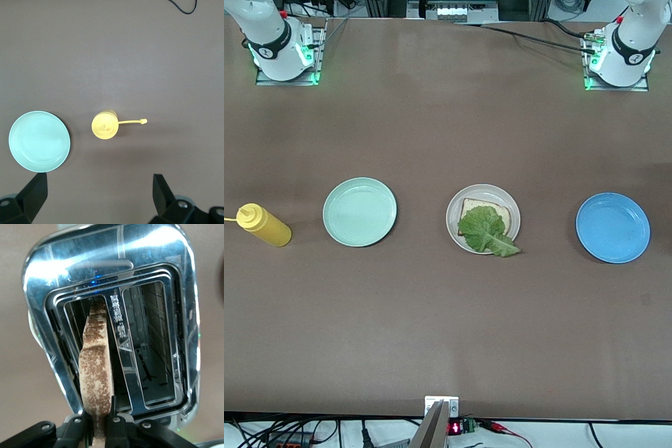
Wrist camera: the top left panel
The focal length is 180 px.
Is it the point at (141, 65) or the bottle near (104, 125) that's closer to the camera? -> bottle near (104, 125)
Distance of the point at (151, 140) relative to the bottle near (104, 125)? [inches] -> 9.0
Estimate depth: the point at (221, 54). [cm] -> 54.9
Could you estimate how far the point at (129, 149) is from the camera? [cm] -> 58.5
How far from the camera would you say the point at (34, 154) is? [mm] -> 595
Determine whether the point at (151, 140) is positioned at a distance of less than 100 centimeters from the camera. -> Yes.
